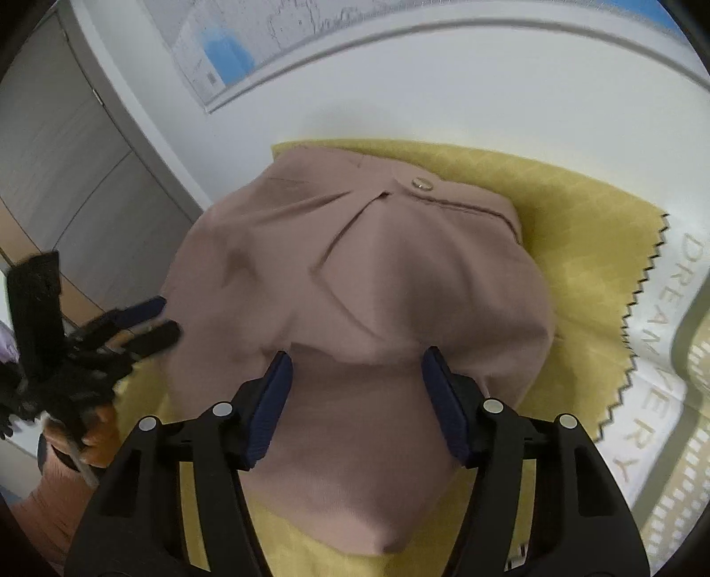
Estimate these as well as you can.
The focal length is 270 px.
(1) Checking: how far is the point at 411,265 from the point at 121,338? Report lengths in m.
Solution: 0.194 meters
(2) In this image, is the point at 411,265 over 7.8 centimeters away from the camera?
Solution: yes
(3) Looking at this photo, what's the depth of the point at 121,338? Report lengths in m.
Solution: 0.138 meters
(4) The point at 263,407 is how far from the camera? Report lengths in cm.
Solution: 8.3 centimeters
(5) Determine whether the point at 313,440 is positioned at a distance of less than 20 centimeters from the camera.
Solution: yes
